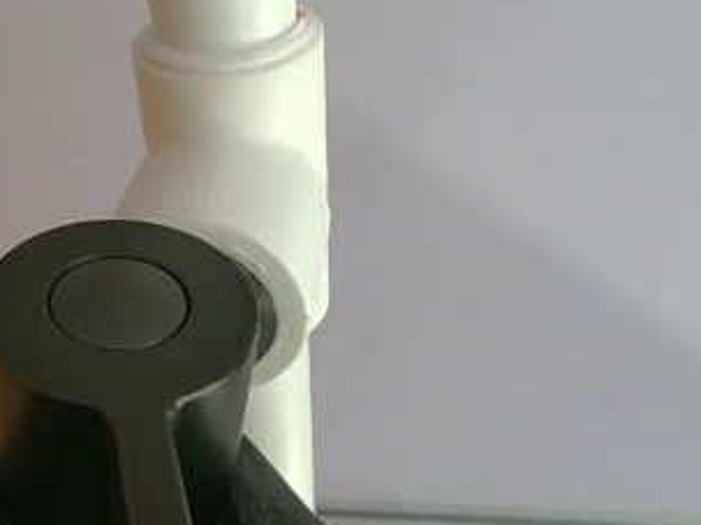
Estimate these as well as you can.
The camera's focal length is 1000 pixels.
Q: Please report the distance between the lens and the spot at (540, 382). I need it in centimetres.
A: Approximately 85.0 centimeters.
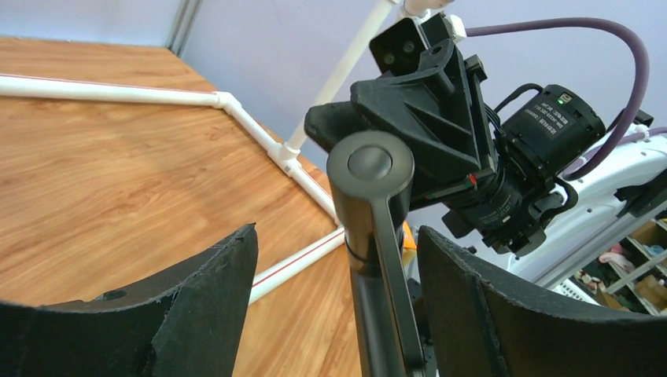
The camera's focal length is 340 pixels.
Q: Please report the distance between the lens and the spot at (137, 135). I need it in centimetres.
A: Approximately 50.1 centimeters.
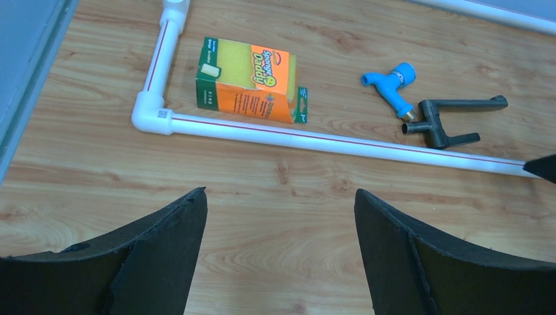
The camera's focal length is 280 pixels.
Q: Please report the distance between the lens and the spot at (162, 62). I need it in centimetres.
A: Approximately 38.7 centimeters.
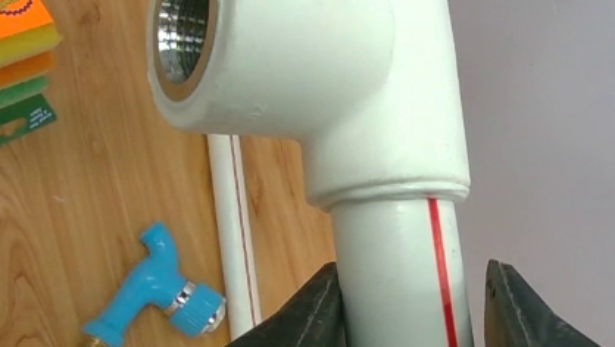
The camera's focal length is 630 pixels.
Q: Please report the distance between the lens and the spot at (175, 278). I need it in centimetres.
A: Approximately 48.4 centimeters.
